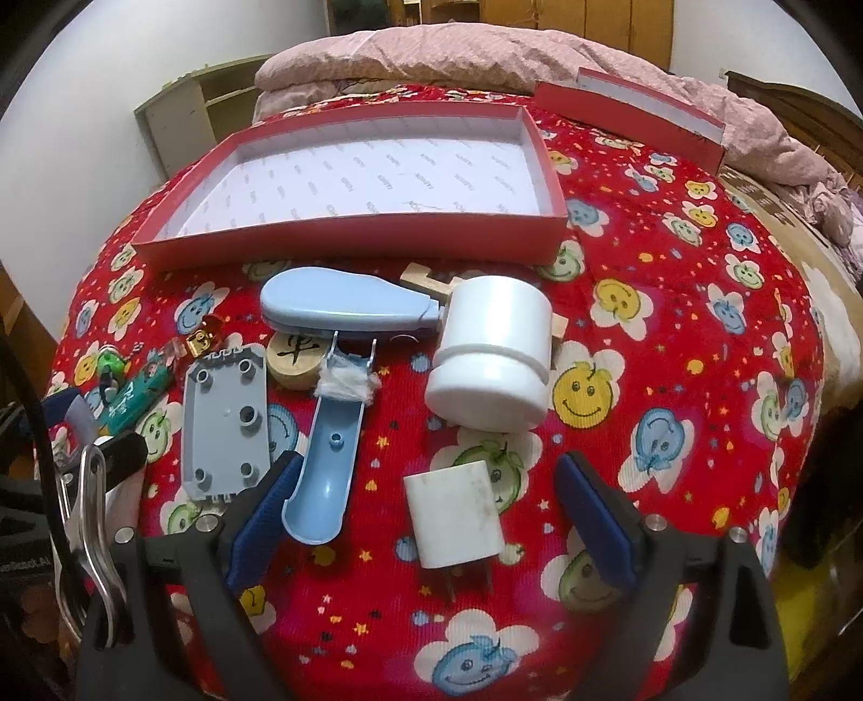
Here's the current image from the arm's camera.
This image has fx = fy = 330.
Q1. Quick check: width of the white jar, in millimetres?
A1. 36 millimeters

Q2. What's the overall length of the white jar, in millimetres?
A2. 53 millimeters

